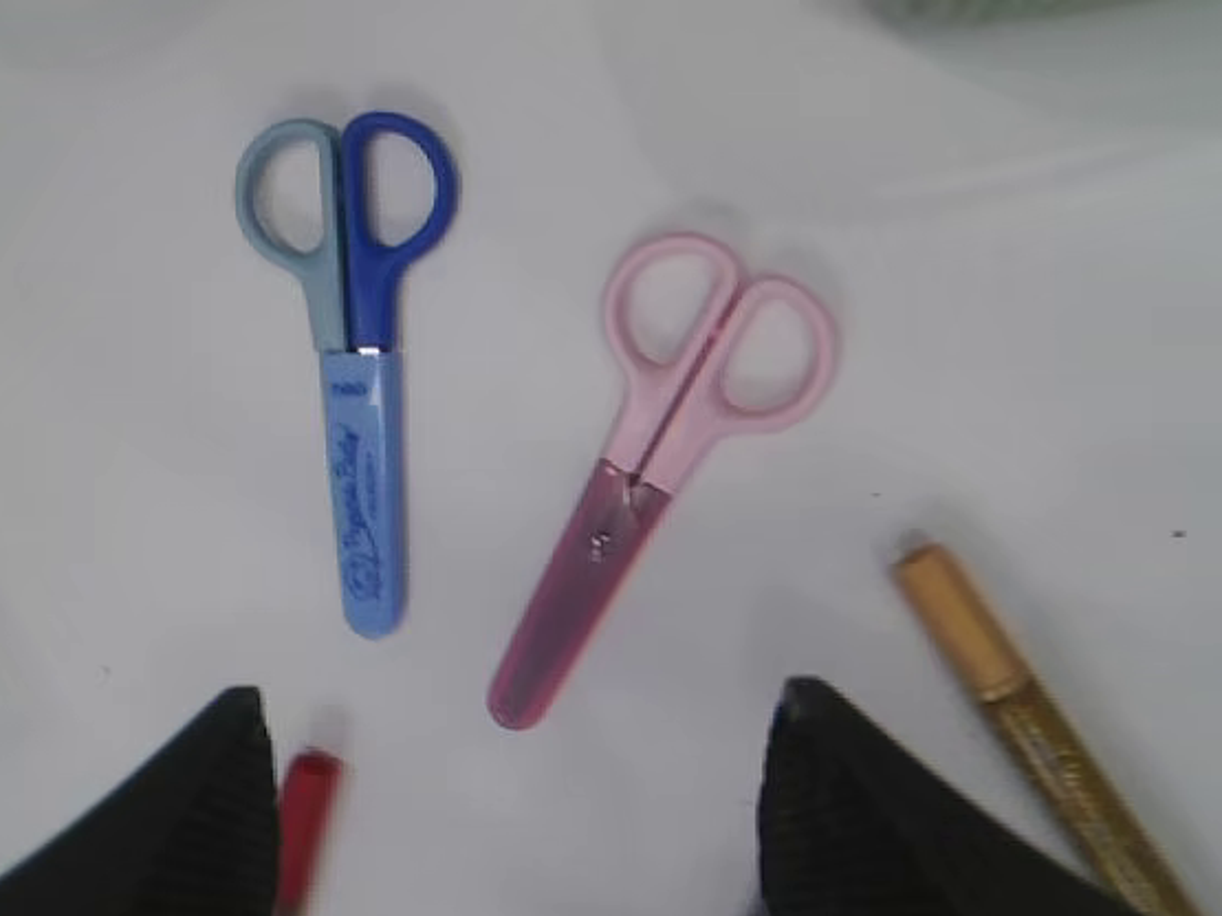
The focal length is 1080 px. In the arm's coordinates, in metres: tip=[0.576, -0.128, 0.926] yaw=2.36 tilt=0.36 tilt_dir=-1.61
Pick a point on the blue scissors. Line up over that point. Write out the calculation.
Blue scissors: at (346, 386)
Going straight down, the gripper lands at: (641, 508)
Error right in the image ≈ -0.071 m
Error up in the image ≈ 0.027 m
Image right, in the arm's axes = (cos(yaw), sin(yaw)) = (cos(2.36), sin(2.36)) = (-0.710, 0.704)
Image up, in the arm's axes = (-sin(yaw), cos(yaw)) = (-0.704, -0.710)
Move = error right × image right + error up × image up = -0.071 × (-0.710, 0.704) + 0.027 × (-0.704, -0.710) = (0.031, -0.069) m
New position = tip + move = (0.576, -0.128) + (0.031, -0.069) = (0.607, -0.197) m
Length of the move = √(0.031² + (-0.069)²) = 0.076 m
Lined up to begin with (within 0.02 m)? 0.076 ≥ 0.02, so no
